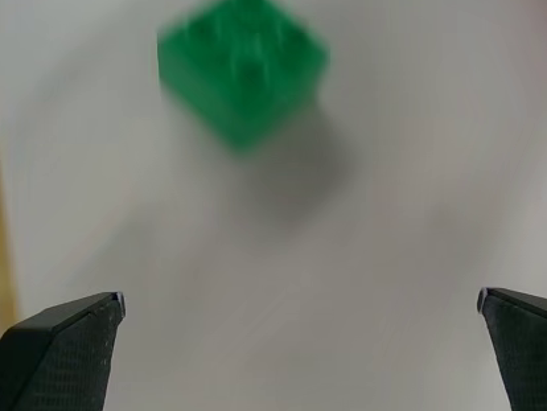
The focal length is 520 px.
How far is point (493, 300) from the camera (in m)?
0.103
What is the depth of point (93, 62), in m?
0.157
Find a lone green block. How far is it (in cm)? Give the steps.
Position in the image: (242, 64)
Endpoints: (189, 16), (296, 111)
Span in pixels = sqrt((296 - 189)^2 + (111 - 16)^2) = 143 px
Real span: about 4.1 cm
Distance = focal length * real span / span in pixels = 520 * 4.1 / 143 = 14.9 cm
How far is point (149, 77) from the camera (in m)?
0.158
